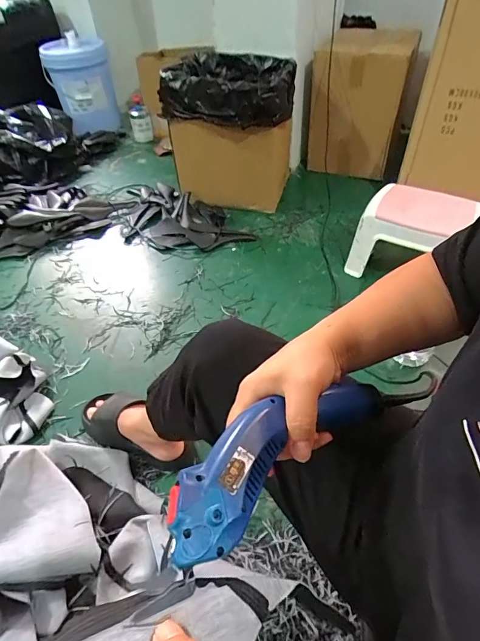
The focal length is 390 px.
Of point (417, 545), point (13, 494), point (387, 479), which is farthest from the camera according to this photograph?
point (13, 494)

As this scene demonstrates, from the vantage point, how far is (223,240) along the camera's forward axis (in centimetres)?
130.1

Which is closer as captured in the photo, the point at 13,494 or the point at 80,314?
the point at 13,494

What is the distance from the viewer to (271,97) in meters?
1.161

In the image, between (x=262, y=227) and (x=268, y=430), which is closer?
(x=268, y=430)

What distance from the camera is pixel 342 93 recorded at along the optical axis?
1394 millimetres

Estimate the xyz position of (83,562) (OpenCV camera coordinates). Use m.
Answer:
(-0.248, 0.382, 0.617)

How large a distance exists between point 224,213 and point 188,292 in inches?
15.56

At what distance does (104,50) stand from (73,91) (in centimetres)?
32.5

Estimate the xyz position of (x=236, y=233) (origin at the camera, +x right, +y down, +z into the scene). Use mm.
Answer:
(-13, -295, 1325)

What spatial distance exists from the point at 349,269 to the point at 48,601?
1023mm

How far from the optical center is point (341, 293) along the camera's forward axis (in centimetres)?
111.9

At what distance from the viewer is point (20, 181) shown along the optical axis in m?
1.552

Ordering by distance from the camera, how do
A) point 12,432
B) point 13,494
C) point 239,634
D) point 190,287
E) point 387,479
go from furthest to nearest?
1. point 190,287
2. point 12,432
3. point 13,494
4. point 387,479
5. point 239,634

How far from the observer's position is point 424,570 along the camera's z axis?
24.3cm

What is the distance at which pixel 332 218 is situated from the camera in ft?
4.451

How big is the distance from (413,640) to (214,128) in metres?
1.260

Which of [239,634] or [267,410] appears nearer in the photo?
[239,634]

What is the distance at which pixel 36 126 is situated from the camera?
5.008ft

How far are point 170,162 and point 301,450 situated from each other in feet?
5.590

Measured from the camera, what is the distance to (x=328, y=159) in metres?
1.504

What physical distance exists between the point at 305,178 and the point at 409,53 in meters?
0.520

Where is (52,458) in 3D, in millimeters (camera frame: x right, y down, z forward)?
(-365, 269, 758)
